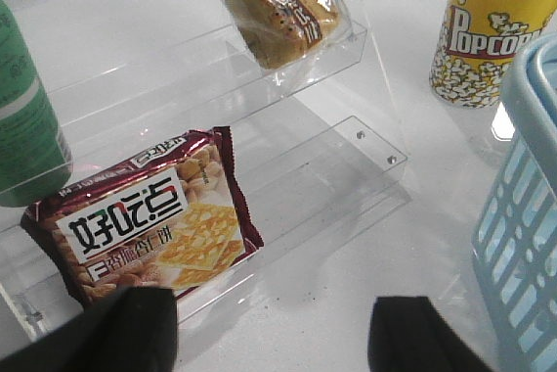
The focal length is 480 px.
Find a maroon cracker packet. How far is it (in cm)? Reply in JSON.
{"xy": [159, 219], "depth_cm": 32.6}
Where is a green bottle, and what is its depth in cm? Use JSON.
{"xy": [19, 154], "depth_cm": 29.0}
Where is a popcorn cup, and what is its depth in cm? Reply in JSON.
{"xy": [483, 34], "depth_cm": 48.1}
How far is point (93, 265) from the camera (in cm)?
31.1
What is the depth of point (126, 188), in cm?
30.4
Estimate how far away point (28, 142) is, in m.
0.291
